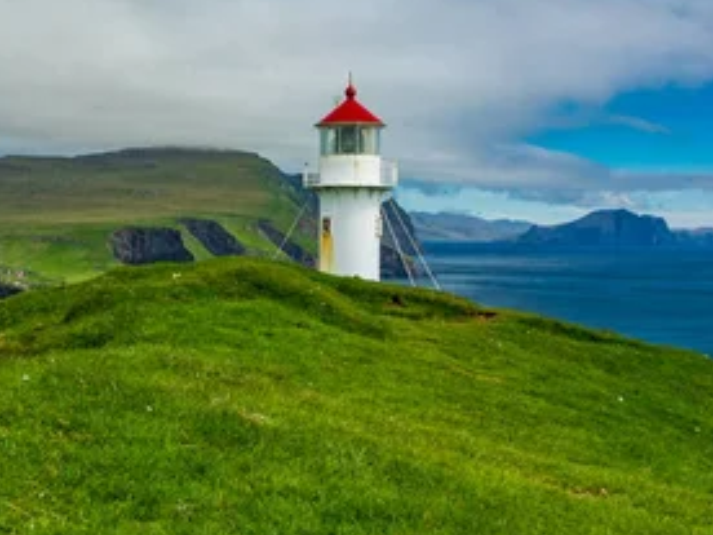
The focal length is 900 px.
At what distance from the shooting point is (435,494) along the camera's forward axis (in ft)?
53.1

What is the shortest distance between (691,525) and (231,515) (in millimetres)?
9467

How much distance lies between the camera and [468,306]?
131 feet

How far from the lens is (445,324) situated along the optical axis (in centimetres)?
3630

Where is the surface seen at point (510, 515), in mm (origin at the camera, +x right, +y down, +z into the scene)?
(2553, 4260, 16227)

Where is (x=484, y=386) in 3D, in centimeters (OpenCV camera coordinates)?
(361, 348, 2738)

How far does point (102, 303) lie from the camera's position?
28217 millimetres

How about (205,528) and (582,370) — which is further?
(582,370)

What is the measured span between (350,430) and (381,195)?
30438 millimetres

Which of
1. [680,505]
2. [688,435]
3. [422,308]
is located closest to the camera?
[680,505]

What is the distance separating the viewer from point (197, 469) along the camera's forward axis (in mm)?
15303

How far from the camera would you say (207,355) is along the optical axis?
23.2 m

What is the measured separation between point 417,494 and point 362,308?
20.5 metres

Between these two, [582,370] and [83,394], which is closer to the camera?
[83,394]

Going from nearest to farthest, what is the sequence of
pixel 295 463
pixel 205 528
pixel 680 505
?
pixel 205 528
pixel 295 463
pixel 680 505

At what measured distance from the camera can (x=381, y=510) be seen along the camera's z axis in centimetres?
1516

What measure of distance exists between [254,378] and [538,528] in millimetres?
7766

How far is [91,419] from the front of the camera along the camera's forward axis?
16.1m

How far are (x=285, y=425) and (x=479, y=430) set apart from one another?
22.3ft

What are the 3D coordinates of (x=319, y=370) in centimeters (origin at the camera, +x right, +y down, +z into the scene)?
(-105, 278, 2433)

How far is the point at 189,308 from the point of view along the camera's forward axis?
2788 centimetres

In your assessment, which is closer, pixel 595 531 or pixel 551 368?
pixel 595 531

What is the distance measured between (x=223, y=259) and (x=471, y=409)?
43.1ft
